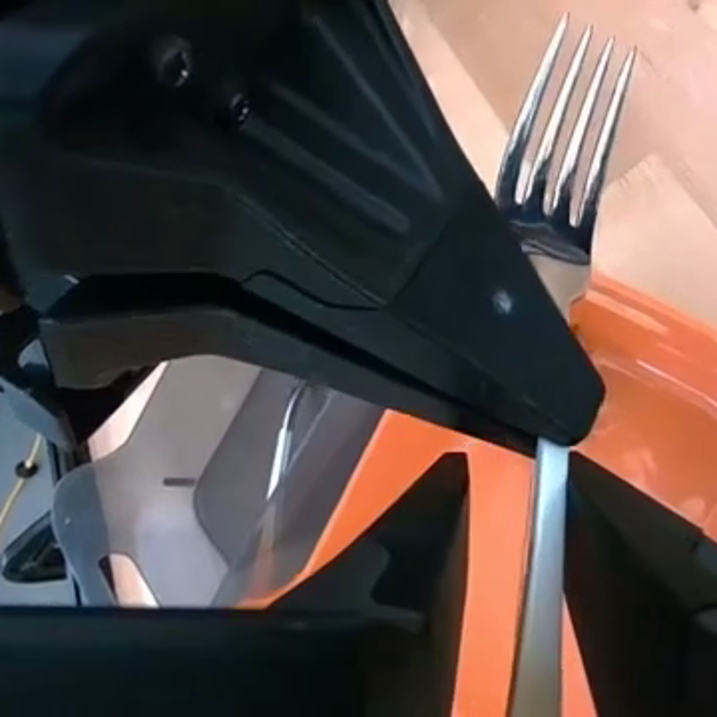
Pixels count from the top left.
Report fingertip-to-plain silver fork at (554, 226) range.
Around 4.4 centimeters, I'd say.

The gripper must shift which way to line up with the orange tray at (688, 439), left or right?
Hmm, right.

Compute the distance along the gripper's forward axis from the finger tips to the orange tray at (688, 439).
The orange tray at (688, 439): 12.5 centimeters.

